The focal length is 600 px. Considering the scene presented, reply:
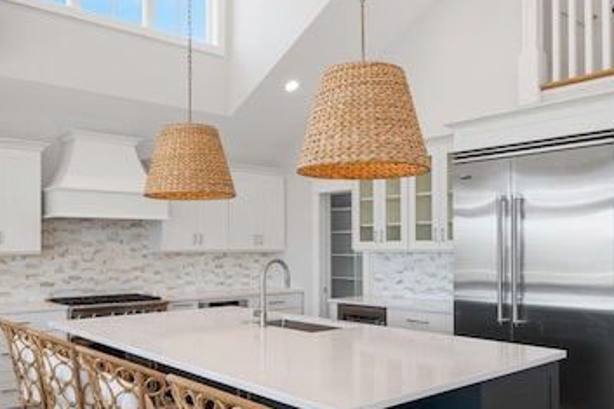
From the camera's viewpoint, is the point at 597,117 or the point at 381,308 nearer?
the point at 597,117

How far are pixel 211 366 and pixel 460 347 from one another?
1.16 m

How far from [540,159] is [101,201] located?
360 cm

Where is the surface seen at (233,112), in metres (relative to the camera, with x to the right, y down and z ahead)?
(-0.71, -0.89, 5.95)

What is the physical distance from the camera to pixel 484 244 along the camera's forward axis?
13.6 ft

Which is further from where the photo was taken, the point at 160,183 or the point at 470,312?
the point at 470,312

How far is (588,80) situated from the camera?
175 inches

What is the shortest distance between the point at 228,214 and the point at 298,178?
91 centimetres

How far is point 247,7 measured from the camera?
5.71 metres

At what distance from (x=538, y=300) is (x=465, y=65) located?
8.02 feet

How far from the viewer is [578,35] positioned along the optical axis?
530cm

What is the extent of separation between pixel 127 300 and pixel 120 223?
828 mm

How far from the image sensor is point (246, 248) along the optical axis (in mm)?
6648

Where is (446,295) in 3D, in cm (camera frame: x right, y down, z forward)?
(132, 86, 568)

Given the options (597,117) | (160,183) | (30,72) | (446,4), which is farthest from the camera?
(446,4)

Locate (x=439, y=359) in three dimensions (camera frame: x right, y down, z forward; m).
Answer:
(0.55, 0.65, 2.50)

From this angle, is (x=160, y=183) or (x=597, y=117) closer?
(x=160, y=183)

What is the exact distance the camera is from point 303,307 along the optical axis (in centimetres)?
684

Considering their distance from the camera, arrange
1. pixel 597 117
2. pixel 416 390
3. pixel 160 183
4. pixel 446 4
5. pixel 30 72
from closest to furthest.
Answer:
pixel 416 390 → pixel 160 183 → pixel 597 117 → pixel 30 72 → pixel 446 4

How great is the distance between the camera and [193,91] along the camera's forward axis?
5.68m

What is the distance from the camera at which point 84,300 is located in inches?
208

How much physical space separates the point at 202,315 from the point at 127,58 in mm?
2482

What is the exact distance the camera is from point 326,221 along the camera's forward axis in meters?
6.80
